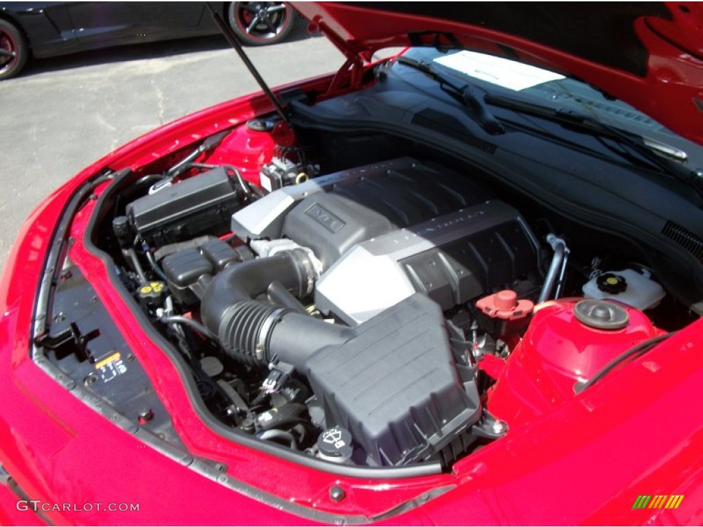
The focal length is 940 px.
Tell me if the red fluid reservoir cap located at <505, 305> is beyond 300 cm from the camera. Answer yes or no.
No
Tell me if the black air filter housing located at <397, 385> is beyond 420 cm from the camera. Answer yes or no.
No
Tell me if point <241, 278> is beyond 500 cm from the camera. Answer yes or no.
No
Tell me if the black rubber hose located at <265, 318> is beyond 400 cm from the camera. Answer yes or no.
No
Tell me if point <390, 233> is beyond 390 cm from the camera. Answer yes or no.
No
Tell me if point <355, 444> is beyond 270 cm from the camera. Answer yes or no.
No
